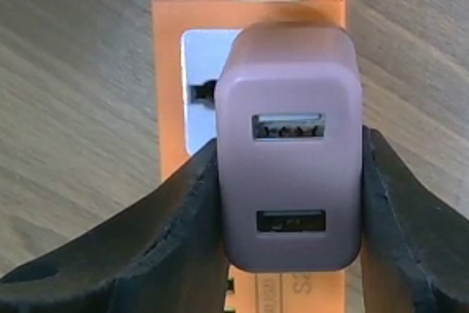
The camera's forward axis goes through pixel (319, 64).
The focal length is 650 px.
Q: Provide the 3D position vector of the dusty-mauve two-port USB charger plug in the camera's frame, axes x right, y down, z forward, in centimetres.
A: (-0.5, 1.1, 11.4)
